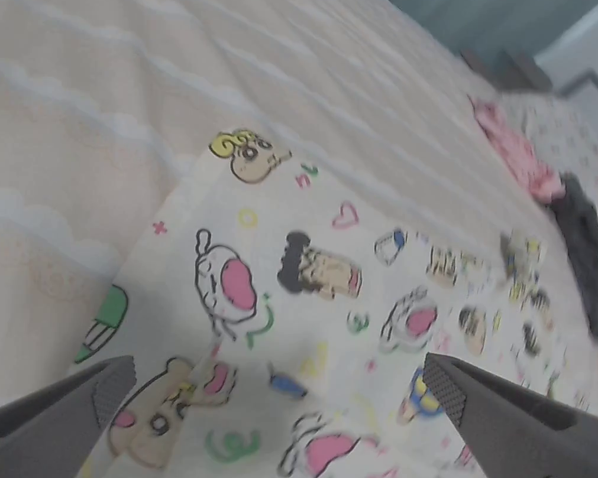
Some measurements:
Of the spot at column 238, row 288 and the spot at column 550, row 88, which has the smaller depth?
Answer: The spot at column 238, row 288
Tell me: the spot at column 280, row 475 or the spot at column 306, row 113, which is nearer the camera?
Answer: The spot at column 280, row 475
The spot at column 275, row 103 vs the spot at column 119, row 47: is the first one nearer the camera?
Answer: No
Tell me how far into the scene the spot at column 241, row 21 sits, measured from the camera. Answer in centimetres.
Answer: Around 27.9 cm
